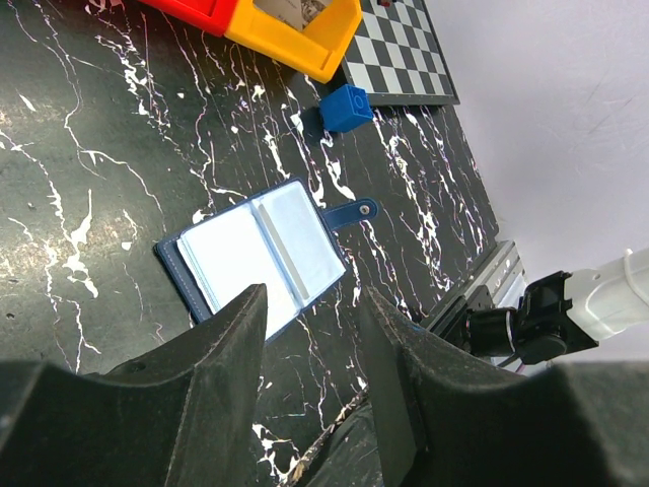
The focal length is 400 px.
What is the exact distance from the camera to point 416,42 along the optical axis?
588 millimetres

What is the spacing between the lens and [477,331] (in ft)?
1.681

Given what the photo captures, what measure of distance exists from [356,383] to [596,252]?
54.5 centimetres

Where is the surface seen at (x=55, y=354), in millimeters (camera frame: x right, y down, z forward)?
(-137, 57, 206)

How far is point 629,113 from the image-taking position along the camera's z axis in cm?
57.1

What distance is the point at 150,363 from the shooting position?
75 millimetres

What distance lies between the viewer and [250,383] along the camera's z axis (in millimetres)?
115

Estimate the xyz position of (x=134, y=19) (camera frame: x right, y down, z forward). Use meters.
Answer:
(-0.132, -0.164, 0.283)

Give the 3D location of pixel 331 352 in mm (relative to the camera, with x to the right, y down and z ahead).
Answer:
(12, 93, 350)

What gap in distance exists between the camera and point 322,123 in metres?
0.414

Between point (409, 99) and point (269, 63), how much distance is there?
0.227 m

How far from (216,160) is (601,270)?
406 millimetres

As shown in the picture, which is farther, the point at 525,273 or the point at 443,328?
the point at 525,273

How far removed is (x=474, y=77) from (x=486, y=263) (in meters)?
0.319

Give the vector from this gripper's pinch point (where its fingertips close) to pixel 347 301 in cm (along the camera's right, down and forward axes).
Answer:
(3.1, 3.4, 23.1)

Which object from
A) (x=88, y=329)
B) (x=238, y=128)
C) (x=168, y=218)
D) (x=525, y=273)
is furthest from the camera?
(x=525, y=273)

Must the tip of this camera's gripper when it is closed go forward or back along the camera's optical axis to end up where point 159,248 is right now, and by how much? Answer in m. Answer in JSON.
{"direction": "forward", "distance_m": 0.106}

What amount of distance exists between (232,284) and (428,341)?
208mm

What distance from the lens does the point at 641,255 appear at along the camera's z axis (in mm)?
389

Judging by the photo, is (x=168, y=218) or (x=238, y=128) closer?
(x=168, y=218)

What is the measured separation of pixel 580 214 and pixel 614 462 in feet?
2.488

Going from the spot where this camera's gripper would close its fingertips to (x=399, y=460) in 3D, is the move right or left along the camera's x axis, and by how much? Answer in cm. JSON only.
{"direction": "right", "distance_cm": 1.8}

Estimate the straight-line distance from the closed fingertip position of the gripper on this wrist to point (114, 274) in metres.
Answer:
0.147

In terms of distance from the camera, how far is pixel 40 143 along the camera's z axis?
0.223 meters

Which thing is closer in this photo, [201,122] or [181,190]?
[181,190]

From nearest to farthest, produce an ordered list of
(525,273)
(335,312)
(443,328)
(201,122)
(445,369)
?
1. (445,369)
2. (201,122)
3. (335,312)
4. (443,328)
5. (525,273)

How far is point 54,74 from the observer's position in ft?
0.777
